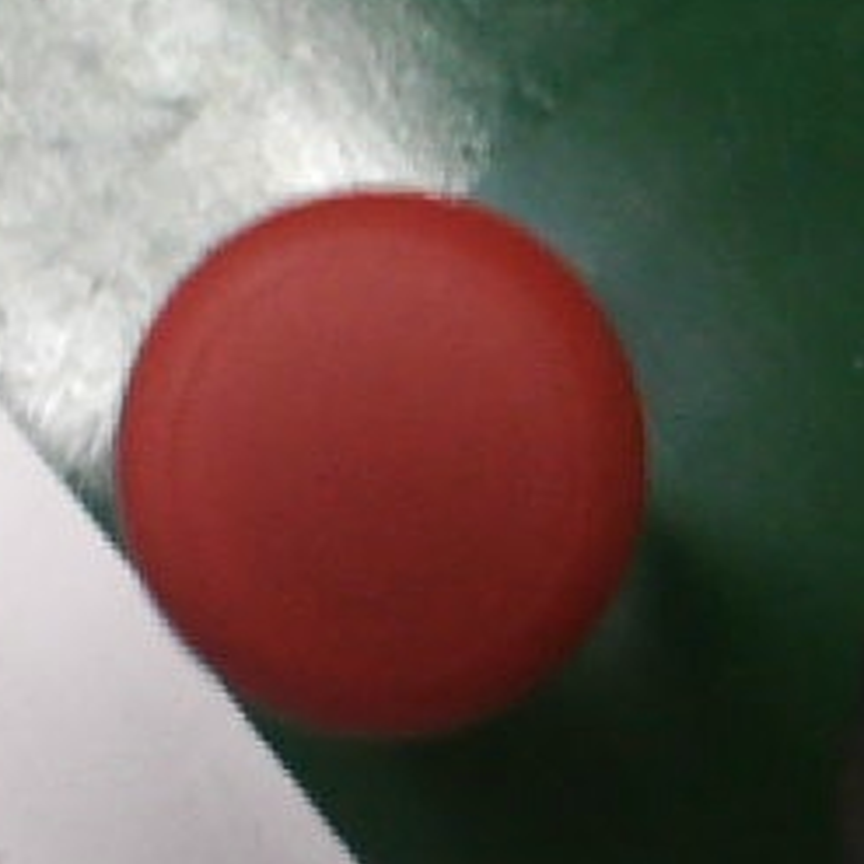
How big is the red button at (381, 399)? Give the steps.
True span ~ 2.9 cm
Endpoints: (381, 194), (381, 732)
Apparent span = 732 - 194 = 538 px
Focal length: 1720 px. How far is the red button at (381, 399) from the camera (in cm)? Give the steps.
Distance from the camera = focal length * true span / apparent span = 1720 * 2.9 / 538 = 9.3 cm
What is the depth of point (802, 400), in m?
0.19
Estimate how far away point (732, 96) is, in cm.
19.2
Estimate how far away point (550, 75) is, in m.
0.19
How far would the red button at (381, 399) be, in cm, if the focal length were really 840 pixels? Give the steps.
Distance from the camera = focal length * true span / apparent span = 840 * 2.9 / 538 = 4.5 cm
